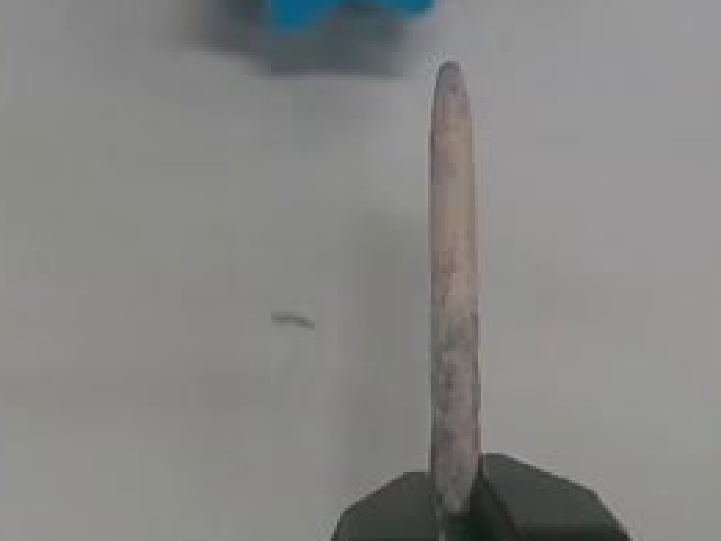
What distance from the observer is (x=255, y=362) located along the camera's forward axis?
0.128 meters

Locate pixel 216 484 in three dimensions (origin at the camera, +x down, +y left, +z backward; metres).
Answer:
(0.024, 0.016, -0.119)

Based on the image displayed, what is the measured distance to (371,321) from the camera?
0.432ft

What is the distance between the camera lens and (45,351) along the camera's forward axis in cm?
12.6

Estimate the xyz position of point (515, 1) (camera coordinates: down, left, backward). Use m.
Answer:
(-0.039, -0.022, -0.163)

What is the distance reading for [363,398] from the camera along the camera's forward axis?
0.126 metres

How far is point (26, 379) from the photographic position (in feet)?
0.407

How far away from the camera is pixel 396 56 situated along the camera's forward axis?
0.155 m

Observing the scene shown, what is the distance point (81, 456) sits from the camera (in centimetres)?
11.9

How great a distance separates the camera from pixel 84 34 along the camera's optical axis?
15.4 cm

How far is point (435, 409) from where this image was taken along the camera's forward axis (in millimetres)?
97

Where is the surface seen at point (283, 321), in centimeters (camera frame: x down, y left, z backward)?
(0.6, 0.9, -13.1)
